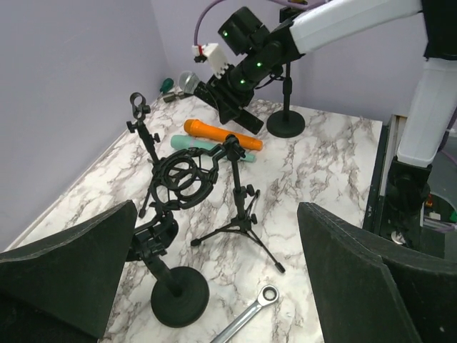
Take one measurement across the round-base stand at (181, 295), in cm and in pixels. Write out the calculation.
Physical size: about 10.8 cm
Endpoints: (157, 318), (203, 277)
Size in pixels = sqrt((203 - 157)^2 + (318 - 277)^2) = 62 px
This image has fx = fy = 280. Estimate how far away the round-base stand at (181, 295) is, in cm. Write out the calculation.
Distance = focal length * physical size / size in pixels = 280 * 10.8 / 62 = 48.8 cm
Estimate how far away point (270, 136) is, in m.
0.792
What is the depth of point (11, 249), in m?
0.644
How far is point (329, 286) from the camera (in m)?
0.105
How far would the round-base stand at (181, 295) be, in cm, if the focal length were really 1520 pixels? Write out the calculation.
Distance = focal length * physical size / size in pixels = 1520 * 10.8 / 62 = 264.8 cm
